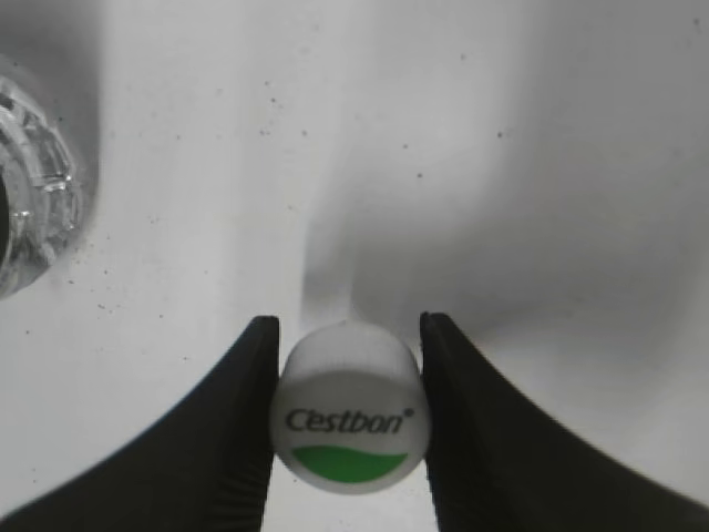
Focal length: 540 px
Input: Quick check: the white cap wider than 4.4cm? (Y/N)
Output: N.
Input: The white cap is how far from the camera? Give it in cm. No need to be exact.
Output: Approximately 10cm.
